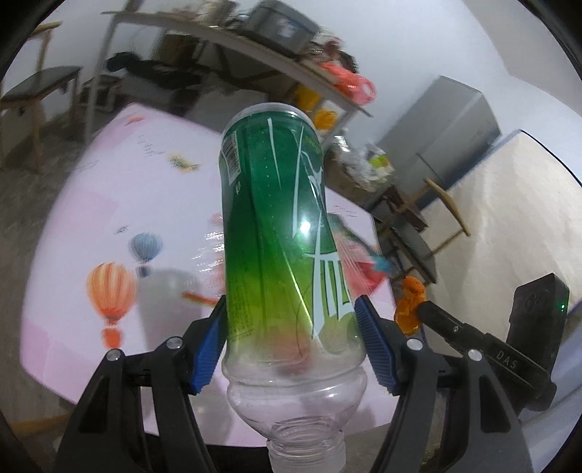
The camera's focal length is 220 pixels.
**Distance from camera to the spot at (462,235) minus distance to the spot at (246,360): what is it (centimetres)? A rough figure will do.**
124 cm farther.

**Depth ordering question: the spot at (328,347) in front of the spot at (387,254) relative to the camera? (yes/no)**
yes

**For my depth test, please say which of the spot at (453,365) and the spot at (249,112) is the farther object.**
The spot at (249,112) is further away.

